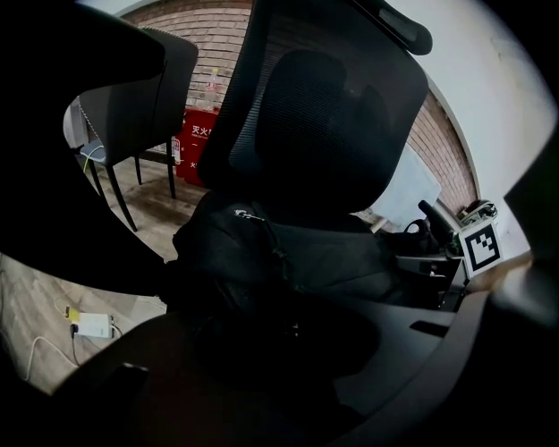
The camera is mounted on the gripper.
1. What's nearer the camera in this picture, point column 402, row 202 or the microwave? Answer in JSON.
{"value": null}
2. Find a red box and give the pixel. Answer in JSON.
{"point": [199, 144]}
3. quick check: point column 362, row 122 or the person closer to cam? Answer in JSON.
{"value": null}
